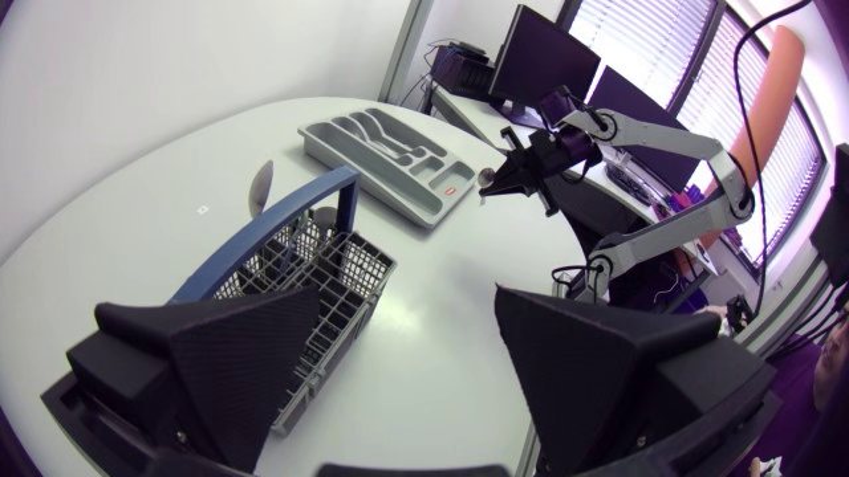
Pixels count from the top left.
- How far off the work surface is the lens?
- approx. 36.4cm
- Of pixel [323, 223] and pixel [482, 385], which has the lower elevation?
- pixel [482, 385]
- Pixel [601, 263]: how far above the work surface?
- approx. 13.8cm
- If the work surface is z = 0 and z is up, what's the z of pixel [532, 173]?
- approx. 19.8cm
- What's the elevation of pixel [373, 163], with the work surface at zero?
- approx. 2.4cm
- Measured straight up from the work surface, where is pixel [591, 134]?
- approx. 29.6cm
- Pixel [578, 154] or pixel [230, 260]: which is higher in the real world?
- pixel [578, 154]
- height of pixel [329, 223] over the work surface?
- approx. 12.3cm
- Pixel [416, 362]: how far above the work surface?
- approx. 0.0cm
